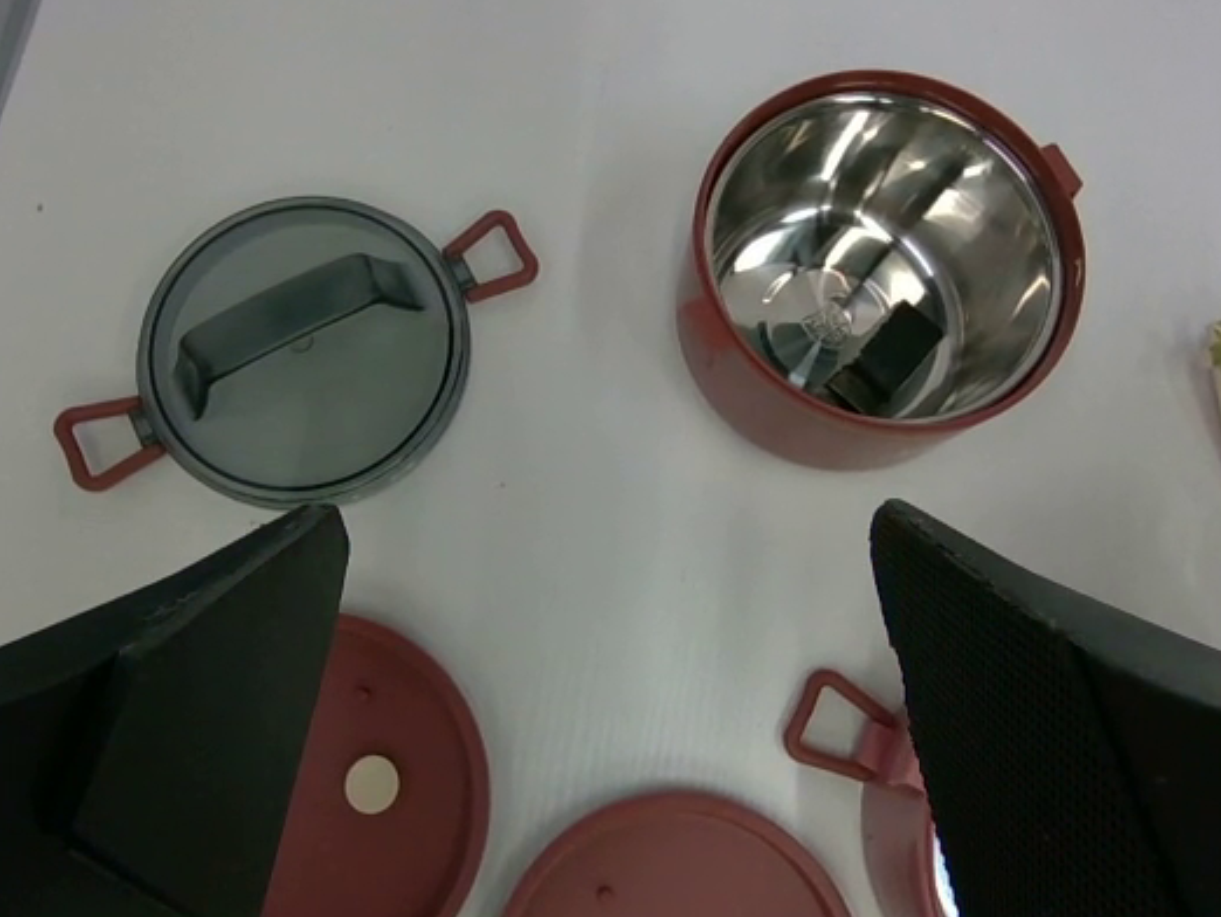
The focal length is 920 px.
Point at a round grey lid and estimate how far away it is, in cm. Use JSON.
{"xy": [305, 338], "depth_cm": 39.7}
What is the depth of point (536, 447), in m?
0.403
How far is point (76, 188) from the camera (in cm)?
43.1
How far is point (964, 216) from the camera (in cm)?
37.8
